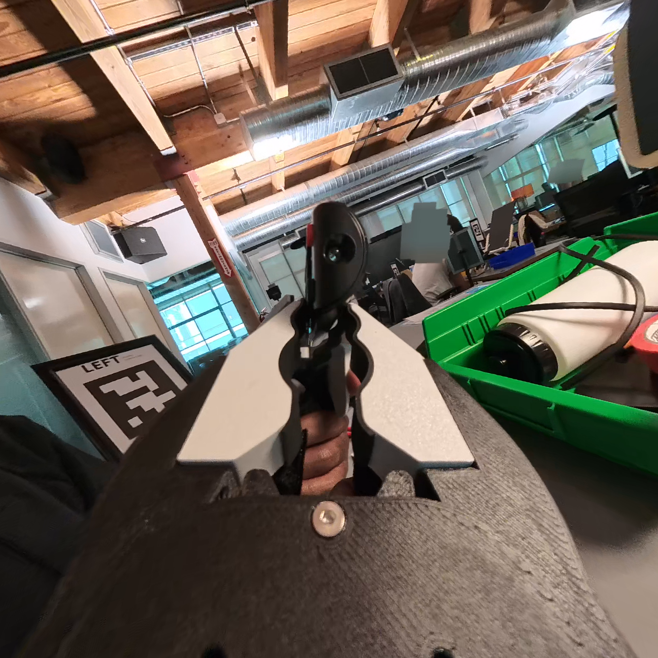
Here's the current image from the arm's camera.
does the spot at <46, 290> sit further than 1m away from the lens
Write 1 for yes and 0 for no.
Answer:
1
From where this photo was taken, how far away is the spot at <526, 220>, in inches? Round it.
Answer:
165in
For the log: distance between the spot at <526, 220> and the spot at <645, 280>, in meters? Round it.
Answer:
5.05m
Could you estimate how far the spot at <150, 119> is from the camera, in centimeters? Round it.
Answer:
245cm
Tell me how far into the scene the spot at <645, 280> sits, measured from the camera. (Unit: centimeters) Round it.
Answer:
26cm
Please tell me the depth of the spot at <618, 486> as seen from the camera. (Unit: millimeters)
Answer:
159mm
